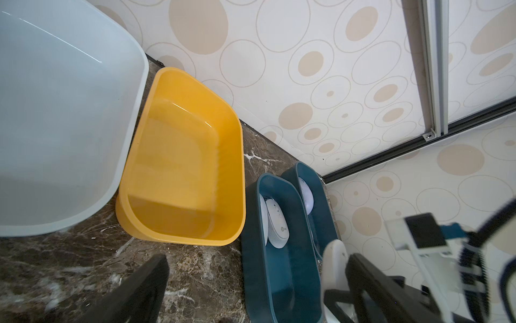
Q1. What 3D move, in the hand's own frame, puts the fingertips on the white plastic box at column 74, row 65 (mm)?
A1. 236 millimeters left, 87 millimeters up, 200 millimeters forward.

Q2. How far left/right must the TCP travel to sit in line with the yellow bin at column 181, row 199 (mm)?
A2. 111 millimeters left.

Q3. How deep is the yellow bin relative to the fingertips, in the gripper's pointing direction (mm)?
A3. Approximately 156 millimeters.

